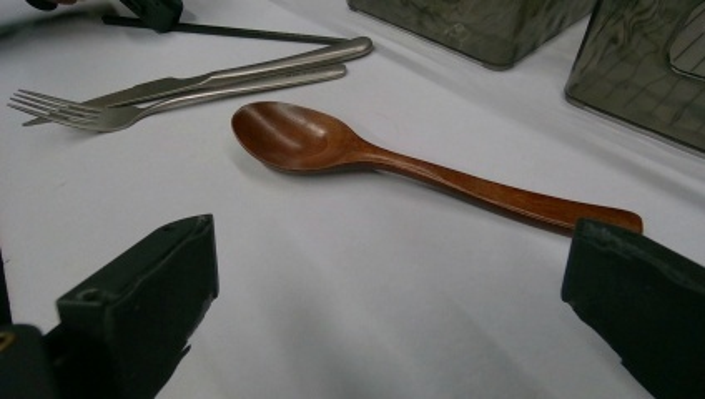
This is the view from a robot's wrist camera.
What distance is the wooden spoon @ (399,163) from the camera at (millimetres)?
Roughly 159 millimetres from the viewpoint.
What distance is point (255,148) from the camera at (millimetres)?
Roughly 173 millimetres from the viewpoint.
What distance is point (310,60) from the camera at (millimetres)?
Roughly 232 millimetres from the viewpoint.
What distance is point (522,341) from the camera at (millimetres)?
Roughly 115 millimetres from the viewpoint.
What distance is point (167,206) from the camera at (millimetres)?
Roughly 172 millimetres from the viewpoint.
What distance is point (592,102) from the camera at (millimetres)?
Roughly 176 millimetres from the viewpoint.
